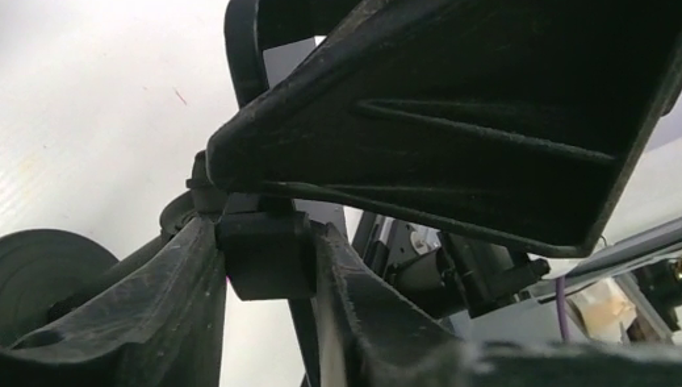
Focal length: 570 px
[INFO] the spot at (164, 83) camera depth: 458 millimeters
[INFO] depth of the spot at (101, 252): 332 millimeters
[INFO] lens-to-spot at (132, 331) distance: 76 millimeters
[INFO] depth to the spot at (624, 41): 96 millimeters
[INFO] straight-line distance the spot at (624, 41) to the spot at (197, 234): 91 millimeters
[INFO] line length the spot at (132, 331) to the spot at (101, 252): 282 millimeters
